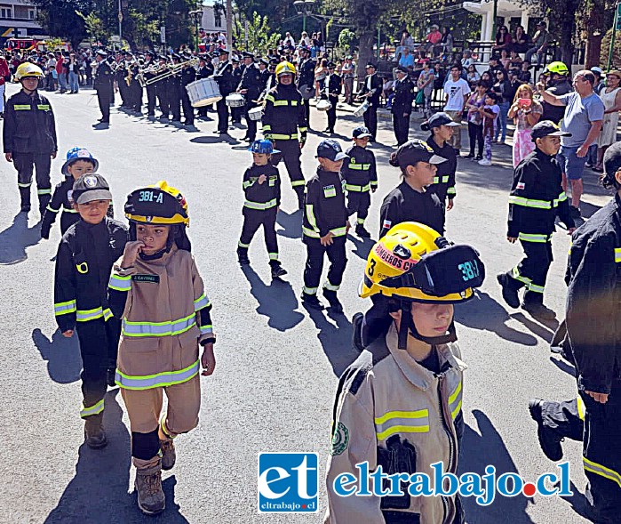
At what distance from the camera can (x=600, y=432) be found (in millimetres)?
3746

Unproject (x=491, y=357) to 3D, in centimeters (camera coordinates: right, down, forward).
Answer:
(162, 85, 631)

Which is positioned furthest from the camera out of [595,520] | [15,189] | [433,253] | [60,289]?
[15,189]

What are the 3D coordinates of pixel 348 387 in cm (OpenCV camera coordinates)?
(14, 46, 258)

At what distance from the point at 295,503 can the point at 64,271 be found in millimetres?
2088

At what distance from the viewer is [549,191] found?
6.75 m

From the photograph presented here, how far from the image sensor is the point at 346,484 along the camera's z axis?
2.48m

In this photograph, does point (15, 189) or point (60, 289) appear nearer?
point (60, 289)

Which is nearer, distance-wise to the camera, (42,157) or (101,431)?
(101,431)

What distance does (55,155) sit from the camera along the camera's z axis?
10609 millimetres

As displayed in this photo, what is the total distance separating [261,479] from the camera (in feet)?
14.6

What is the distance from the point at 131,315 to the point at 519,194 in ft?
14.2

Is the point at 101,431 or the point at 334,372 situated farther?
the point at 334,372

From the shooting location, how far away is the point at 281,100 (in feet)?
36.7

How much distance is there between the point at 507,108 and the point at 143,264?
46.9ft

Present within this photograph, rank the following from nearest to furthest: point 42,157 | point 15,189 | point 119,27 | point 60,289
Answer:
point 60,289 → point 42,157 → point 15,189 → point 119,27

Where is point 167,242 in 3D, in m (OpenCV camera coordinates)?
(-0.80, -0.11, 3.96)

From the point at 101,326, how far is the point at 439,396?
9.53 ft

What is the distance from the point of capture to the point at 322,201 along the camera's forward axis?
709 centimetres

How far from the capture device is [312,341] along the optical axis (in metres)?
6.66

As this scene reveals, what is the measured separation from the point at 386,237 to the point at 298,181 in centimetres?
864

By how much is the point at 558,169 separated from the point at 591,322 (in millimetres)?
3456

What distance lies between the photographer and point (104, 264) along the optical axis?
15.7 feet
